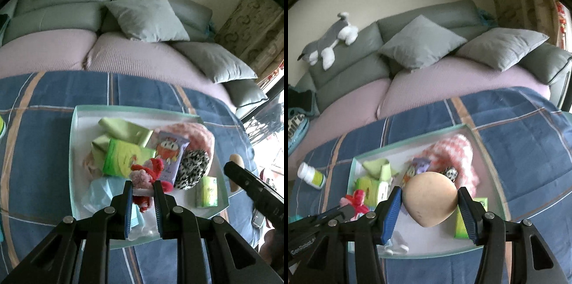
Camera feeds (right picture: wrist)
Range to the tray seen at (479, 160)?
~9.1 inches
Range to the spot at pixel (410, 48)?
~23.4 inches
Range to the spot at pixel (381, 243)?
~2.2 inches
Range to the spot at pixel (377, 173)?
~9.5 inches
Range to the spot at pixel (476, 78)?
~17.8 inches
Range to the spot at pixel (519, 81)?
~15.9 inches
